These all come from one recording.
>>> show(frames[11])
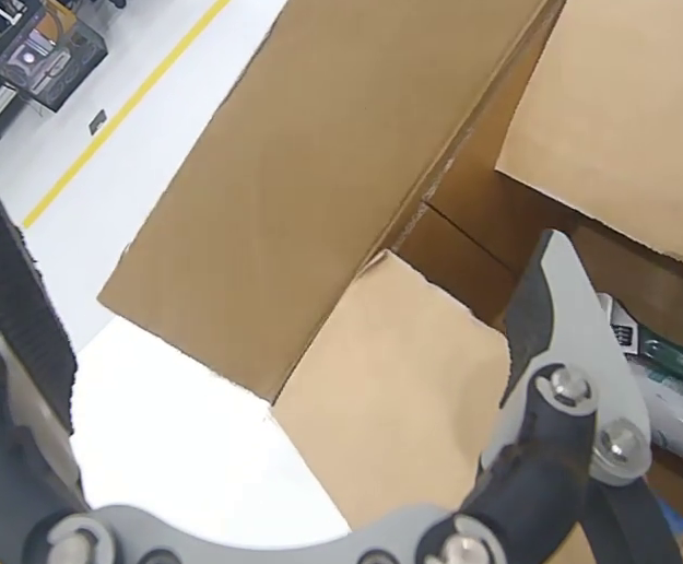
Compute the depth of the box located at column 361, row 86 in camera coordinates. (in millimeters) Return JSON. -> {"answer_mm": 289}
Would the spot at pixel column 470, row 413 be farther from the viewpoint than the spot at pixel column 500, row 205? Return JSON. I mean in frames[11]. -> {"answer": false}
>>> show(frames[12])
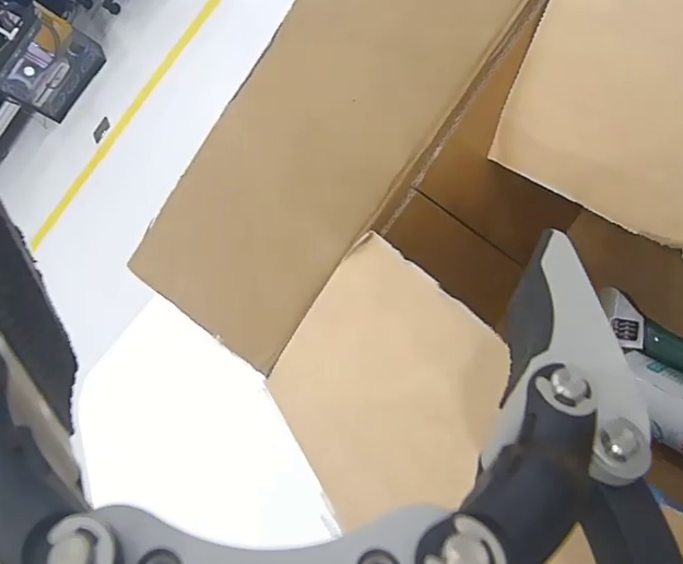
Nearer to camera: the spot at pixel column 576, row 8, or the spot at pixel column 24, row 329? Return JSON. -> {"answer": "spot at pixel column 24, row 329"}
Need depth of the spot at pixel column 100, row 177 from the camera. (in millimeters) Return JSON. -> {"answer_mm": 2151}
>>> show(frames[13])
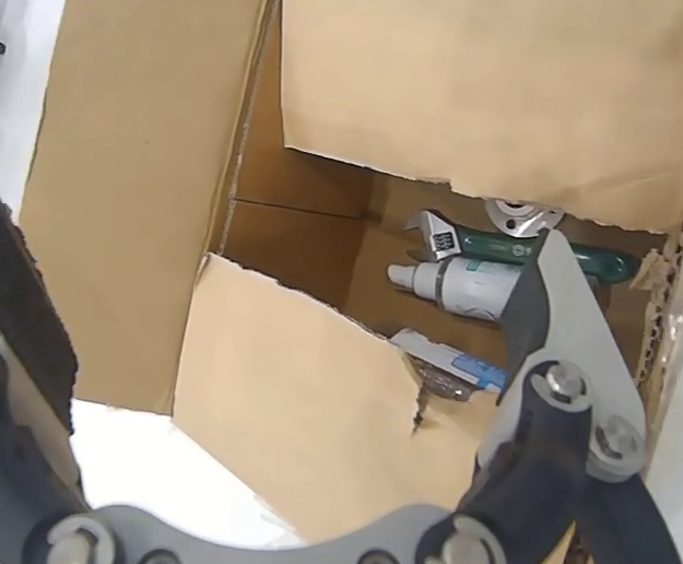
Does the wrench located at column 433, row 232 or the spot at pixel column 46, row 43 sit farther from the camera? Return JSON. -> {"answer": "spot at pixel column 46, row 43"}
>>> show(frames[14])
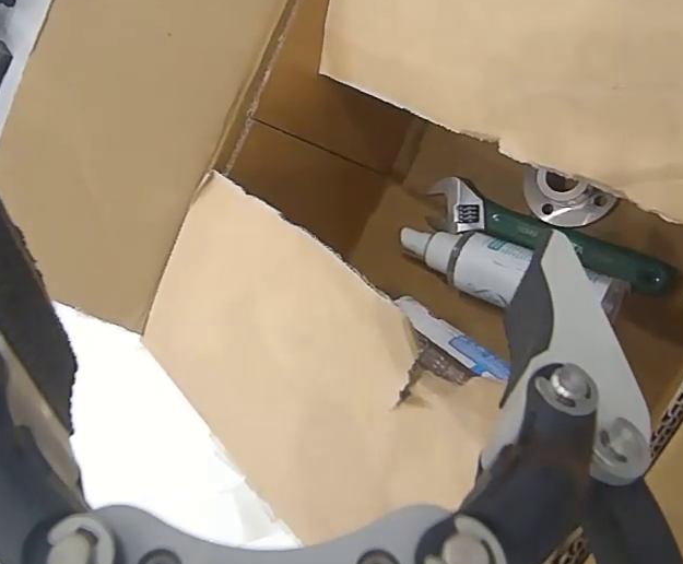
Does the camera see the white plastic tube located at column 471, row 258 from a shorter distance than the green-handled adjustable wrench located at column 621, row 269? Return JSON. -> {"answer": false}
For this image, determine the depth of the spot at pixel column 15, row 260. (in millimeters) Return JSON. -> {"answer_mm": 96}
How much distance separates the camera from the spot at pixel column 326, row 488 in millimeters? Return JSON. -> {"answer_mm": 240}
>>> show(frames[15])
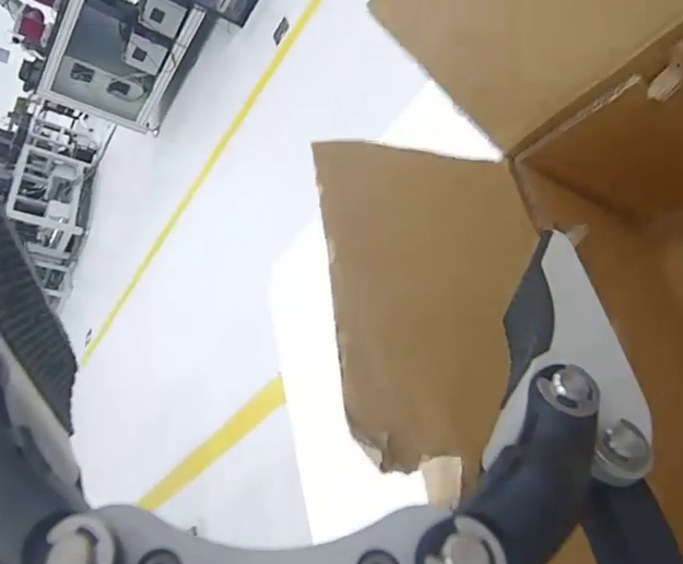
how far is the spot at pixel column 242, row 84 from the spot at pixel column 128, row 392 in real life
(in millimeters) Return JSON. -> {"answer_mm": 1787}
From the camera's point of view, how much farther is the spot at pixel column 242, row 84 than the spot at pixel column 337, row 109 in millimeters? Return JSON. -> {"answer_mm": 713}
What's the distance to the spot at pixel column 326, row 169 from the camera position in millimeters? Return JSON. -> {"answer_mm": 262}
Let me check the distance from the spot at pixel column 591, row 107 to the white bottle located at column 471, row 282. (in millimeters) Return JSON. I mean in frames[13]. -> {"answer_mm": 179}
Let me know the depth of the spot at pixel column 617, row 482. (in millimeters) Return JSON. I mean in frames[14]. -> {"answer_mm": 84}
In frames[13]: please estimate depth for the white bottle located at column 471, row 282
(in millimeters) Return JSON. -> {"answer_mm": 383}
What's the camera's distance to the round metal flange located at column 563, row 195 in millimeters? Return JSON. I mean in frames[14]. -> {"answer_mm": 331}
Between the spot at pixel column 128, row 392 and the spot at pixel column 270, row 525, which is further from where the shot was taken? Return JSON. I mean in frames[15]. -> {"answer": "spot at pixel column 128, row 392"}
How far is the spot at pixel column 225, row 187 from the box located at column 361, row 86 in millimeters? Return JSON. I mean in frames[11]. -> {"answer_mm": 97}
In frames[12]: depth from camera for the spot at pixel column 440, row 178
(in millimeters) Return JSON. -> {"answer_mm": 311}
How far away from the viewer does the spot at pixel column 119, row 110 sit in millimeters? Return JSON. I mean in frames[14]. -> {"answer_mm": 286}
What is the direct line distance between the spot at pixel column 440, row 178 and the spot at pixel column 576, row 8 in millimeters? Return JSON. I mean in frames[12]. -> {"answer_mm": 114}
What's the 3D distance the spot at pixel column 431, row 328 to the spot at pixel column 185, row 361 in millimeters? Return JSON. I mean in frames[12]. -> {"answer_mm": 429}
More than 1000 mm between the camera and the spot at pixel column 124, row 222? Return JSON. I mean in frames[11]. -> {"answer": true}
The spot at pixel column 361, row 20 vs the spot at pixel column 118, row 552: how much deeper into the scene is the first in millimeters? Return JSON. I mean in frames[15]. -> {"answer_mm": 1776}
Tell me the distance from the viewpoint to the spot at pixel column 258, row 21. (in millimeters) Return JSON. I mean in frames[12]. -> {"answer_mm": 1807}
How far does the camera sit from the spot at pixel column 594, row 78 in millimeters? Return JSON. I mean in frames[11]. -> {"answer_mm": 276}
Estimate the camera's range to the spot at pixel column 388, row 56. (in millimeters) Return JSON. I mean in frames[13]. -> {"answer_mm": 271}
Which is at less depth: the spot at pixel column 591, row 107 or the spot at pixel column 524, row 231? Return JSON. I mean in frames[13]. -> {"answer": "spot at pixel column 591, row 107"}
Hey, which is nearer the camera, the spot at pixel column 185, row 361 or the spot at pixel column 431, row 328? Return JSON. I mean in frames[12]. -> {"answer": "spot at pixel column 431, row 328"}
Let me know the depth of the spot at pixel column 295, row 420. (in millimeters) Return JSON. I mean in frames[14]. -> {"answer_mm": 249}
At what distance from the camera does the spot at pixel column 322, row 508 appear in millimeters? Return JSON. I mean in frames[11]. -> {"answer_mm": 457}
